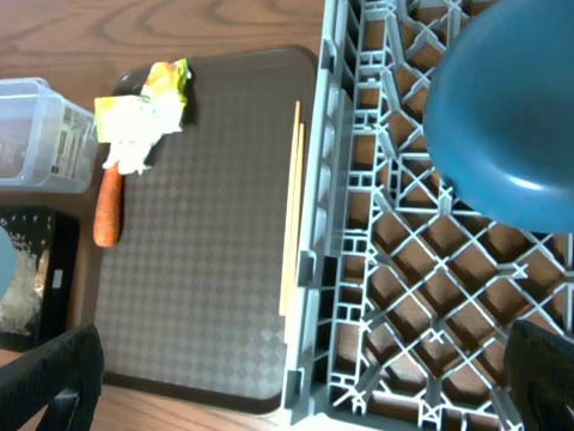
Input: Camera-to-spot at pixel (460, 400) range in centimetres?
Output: around 34.0 cm
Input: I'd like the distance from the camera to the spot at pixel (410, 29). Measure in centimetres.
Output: around 40.4 cm
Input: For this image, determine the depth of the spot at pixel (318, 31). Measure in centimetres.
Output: around 45.6 cm
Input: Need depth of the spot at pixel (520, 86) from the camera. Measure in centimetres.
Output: around 26.4 cm
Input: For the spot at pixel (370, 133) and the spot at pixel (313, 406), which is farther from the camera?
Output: the spot at pixel (370, 133)
